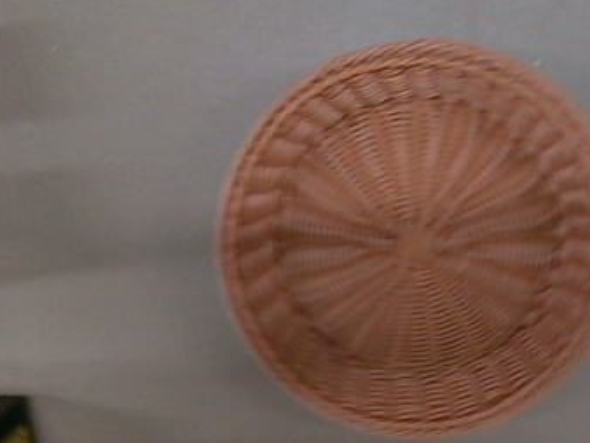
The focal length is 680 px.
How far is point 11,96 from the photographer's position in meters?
0.572

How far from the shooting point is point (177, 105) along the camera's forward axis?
55.2 centimetres

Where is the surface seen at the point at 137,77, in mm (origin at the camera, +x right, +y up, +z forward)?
(-120, 109, 553)

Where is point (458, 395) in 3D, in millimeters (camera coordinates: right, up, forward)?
(130, -138, 519)

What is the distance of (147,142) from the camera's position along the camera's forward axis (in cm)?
56.0

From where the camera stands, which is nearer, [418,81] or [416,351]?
[418,81]

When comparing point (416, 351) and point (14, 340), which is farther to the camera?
point (14, 340)

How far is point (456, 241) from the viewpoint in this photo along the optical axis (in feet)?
1.704

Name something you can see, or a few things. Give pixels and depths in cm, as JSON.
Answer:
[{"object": "empty basket", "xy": [419, 234], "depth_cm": 52.3}]

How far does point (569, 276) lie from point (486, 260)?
6.4cm

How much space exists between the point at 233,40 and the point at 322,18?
0.228 ft

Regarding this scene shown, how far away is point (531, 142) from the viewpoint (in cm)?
48.9

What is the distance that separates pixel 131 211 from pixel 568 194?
1.128 ft

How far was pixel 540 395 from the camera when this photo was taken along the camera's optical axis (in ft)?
1.594

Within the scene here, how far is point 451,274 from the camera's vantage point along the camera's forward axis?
1.721ft

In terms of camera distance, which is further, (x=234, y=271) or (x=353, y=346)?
(x=353, y=346)

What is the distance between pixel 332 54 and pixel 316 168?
85 millimetres

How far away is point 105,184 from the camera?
572 mm
